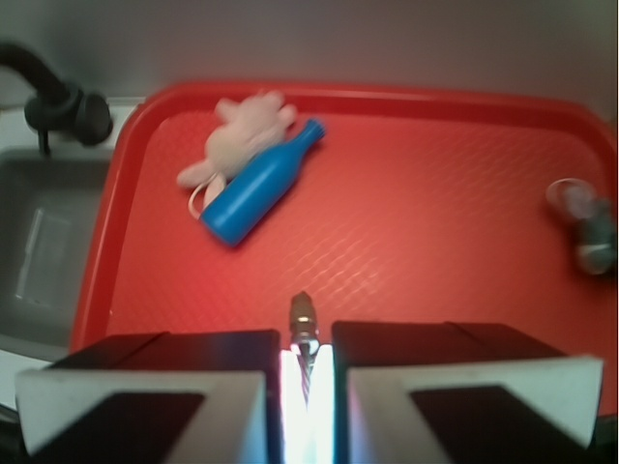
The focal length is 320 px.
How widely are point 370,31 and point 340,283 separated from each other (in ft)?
0.627

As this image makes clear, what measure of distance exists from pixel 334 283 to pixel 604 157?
0.829 feet

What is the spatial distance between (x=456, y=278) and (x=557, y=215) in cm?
9.9

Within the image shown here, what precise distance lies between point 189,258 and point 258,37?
0.605 ft

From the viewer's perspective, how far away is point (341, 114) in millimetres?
269

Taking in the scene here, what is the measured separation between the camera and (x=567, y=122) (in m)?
0.246

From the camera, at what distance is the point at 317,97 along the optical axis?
0.863 ft

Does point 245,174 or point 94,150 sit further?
point 94,150

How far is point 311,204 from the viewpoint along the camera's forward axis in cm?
25.0

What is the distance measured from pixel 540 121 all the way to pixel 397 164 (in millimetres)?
129

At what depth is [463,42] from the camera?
0.229 metres

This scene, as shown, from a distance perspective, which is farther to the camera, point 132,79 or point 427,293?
point 132,79

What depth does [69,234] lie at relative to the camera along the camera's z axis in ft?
0.914

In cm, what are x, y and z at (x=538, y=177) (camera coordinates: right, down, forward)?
(19.5, -4.7, 24.2)

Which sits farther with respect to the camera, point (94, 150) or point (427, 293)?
point (94, 150)

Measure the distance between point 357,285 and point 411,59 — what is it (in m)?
0.186

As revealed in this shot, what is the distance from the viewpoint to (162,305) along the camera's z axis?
0.787ft

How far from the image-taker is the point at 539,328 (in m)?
0.214

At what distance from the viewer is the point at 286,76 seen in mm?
276

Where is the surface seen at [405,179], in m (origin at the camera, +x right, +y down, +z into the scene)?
(0.088, -0.045, 0.250)

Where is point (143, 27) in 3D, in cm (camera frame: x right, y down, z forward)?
(-12.4, -17.3, 24.9)
